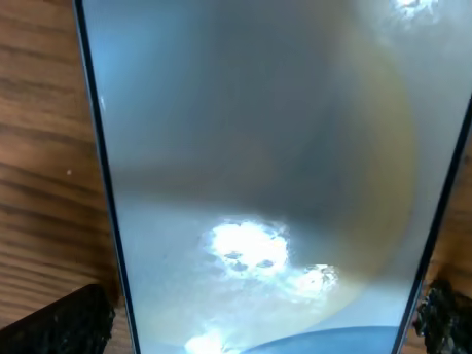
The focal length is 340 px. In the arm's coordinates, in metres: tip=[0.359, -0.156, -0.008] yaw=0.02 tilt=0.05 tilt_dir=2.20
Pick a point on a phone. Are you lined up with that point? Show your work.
Phone: pixel (264, 154)
Where the gripper would land: (270, 304)
Gap right in the picture ≈ -0.001 m
Gap up in the picture ≈ 0.045 m
Picture right, in the arm's axes = (cos(yaw), sin(yaw)) = (cos(0.02), sin(0.02)) = (1.000, 0.020)
Picture up, in the arm's axes = (-sin(yaw), cos(yaw)) = (-0.020, 1.000)
Move = gap right × picture right + gap up × picture up = -0.001 × (1.000, 0.020) + 0.045 × (-0.020, 1.000) = (-0.002, 0.045) m
Goal = tip + move = (0.359, -0.156) + (-0.002, 0.045) = (0.357, -0.111) m
Length of the move = √((-0.002)² + 0.045²) = 0.045 m
Lined up (within 0.02 m)? 0.045 ≥ 0.02, so no
